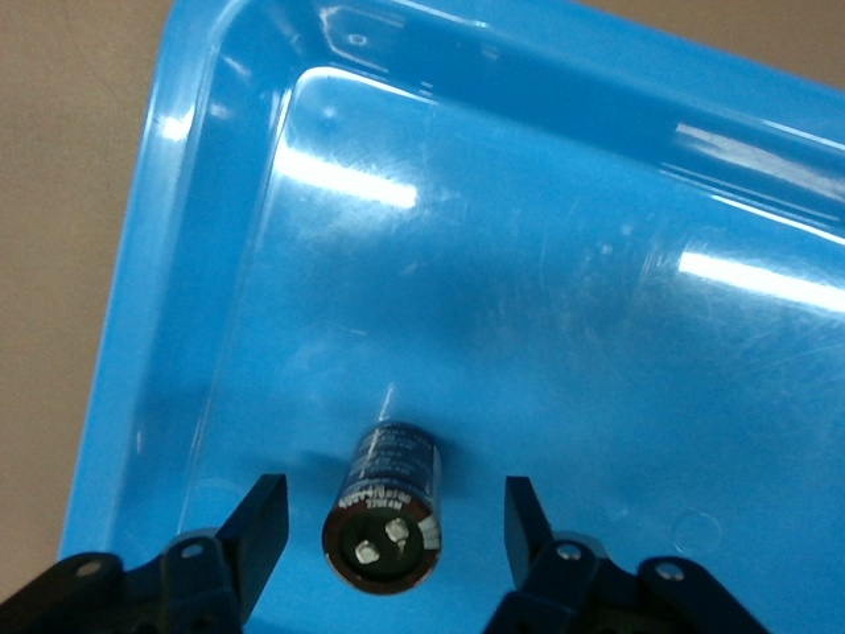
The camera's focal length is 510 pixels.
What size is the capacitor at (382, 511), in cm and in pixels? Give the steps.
True size ≈ 5.1 cm
Endpoints: (382, 422), (382, 595)
Apparent size = 595 - 422 = 173 px
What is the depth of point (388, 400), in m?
0.17
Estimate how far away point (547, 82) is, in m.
0.14
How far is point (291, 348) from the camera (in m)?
0.17
